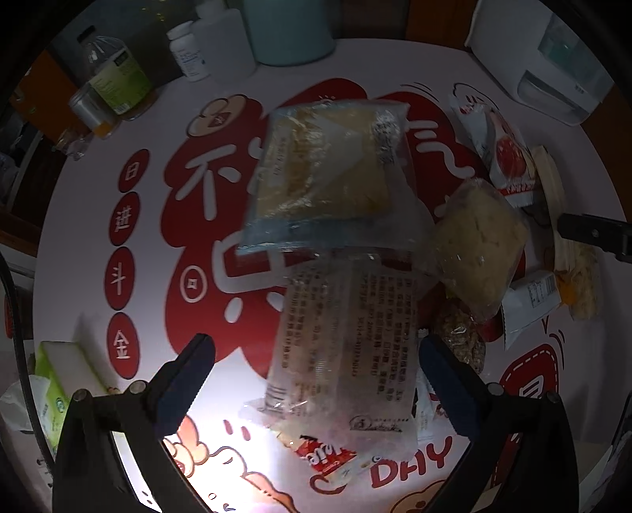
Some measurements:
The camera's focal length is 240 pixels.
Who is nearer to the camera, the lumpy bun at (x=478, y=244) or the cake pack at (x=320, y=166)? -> lumpy bun
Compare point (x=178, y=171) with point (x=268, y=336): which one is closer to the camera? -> point (x=268, y=336)
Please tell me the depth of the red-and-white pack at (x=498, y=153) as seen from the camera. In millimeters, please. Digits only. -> 136
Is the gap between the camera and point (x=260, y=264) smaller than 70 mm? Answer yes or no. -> no
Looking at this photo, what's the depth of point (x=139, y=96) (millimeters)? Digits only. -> 217
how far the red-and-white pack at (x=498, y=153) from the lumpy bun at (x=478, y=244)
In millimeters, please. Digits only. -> 92
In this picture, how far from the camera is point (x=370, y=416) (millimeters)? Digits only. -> 101
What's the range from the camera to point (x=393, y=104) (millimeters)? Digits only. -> 173
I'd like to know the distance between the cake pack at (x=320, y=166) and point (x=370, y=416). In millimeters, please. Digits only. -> 158
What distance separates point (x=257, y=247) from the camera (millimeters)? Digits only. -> 171
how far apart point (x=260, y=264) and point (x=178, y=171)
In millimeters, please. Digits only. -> 140
